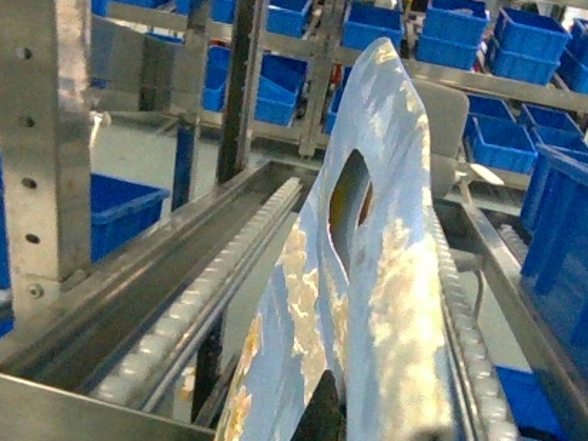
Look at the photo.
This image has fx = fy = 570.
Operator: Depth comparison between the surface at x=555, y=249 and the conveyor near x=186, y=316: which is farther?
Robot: the surface at x=555, y=249
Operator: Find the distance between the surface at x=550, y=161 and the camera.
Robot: around 71 cm
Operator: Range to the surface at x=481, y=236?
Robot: around 97 cm
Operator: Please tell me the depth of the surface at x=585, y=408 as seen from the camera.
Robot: around 48 cm
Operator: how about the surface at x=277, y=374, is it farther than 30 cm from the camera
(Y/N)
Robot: N
